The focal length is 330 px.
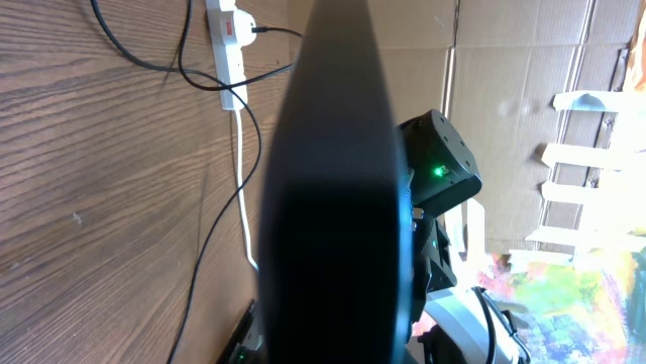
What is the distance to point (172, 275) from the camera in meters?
0.428

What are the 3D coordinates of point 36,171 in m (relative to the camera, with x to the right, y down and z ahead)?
(-0.225, -0.009, 0.255)

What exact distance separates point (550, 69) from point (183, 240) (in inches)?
36.70

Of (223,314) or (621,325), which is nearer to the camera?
(223,314)

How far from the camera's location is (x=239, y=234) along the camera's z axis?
2.078ft

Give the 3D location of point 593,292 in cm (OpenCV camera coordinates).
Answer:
(82.9, 33.9, 99.9)

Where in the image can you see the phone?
(333, 202)

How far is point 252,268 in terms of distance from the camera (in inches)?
27.64

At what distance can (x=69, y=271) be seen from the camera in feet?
0.933

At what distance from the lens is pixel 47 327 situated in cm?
26.7

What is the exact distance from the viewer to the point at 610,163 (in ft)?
2.869

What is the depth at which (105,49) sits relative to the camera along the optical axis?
0.313 meters

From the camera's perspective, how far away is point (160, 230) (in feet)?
1.326

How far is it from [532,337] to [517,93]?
0.804 metres

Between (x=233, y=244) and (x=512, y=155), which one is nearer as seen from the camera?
(x=233, y=244)

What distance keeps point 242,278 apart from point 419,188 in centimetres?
50.7

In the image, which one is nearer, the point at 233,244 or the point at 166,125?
the point at 166,125

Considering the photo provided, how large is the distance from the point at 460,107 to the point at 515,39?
7.98 inches
